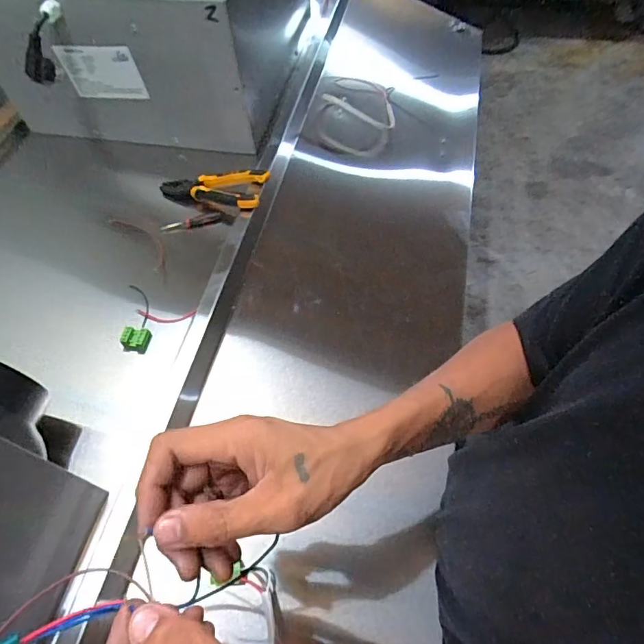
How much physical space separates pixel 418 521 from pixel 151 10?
2.612ft

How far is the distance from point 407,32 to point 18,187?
3.315 feet

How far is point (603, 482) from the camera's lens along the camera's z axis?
385mm

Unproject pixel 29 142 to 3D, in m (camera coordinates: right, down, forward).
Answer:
(-0.497, -0.304, 0.783)

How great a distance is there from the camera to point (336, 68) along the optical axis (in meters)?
2.27

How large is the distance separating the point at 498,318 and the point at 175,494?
160.6 cm

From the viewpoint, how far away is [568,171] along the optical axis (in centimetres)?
208.2

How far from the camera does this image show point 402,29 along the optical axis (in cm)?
118.6

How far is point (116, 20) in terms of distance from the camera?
57.2 cm

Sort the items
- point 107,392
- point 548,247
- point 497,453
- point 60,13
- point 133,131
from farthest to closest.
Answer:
point 548,247
point 107,392
point 133,131
point 60,13
point 497,453

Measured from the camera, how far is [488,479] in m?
0.44

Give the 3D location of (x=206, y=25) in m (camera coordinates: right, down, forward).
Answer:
(-0.141, -0.363, 0.565)

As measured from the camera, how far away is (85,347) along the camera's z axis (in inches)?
44.39

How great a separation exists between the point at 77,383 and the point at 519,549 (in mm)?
1073

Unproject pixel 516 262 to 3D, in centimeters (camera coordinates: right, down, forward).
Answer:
(77.1, -23.5, 182.5)

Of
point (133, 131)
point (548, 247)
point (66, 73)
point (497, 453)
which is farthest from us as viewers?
point (548, 247)

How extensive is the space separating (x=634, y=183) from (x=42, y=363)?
2339 mm

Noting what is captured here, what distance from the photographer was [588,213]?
1.94m

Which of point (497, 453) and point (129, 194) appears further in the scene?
point (129, 194)

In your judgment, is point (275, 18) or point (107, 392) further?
point (107, 392)

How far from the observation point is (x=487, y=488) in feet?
1.45

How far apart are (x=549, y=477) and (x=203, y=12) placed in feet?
2.06

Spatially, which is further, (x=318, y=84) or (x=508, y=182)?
(x=508, y=182)
